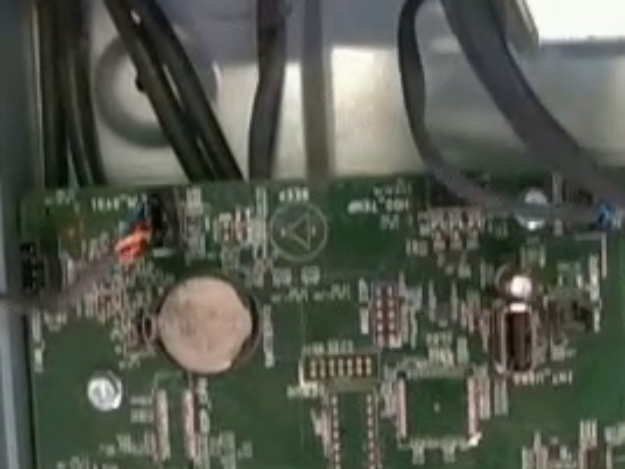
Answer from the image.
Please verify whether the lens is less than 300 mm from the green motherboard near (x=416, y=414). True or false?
true
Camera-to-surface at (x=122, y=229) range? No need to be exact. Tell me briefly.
Around 204 mm.
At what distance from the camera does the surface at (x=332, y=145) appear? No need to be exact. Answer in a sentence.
I'd say 215 mm.
